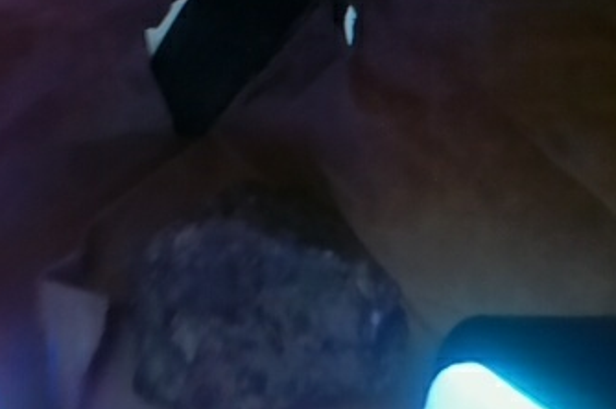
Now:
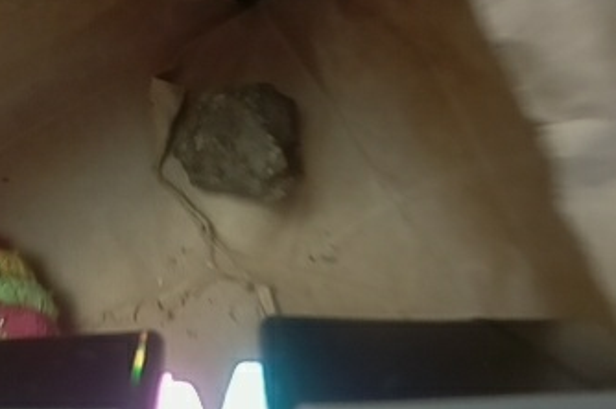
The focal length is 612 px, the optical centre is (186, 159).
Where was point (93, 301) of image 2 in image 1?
out of view
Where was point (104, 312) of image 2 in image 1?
out of view
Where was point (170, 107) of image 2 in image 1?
[84, 334]
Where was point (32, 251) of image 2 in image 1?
out of view
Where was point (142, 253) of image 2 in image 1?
out of view
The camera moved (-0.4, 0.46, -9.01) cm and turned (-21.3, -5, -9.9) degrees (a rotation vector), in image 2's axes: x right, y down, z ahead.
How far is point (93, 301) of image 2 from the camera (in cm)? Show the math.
Match in image 1: out of view, so can't triangulate
Estimated depth ≈ 18.3 cm
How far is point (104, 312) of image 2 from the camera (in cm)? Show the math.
Match in image 1: out of view, so can't triangulate
Estimated depth ≈ 18.2 cm
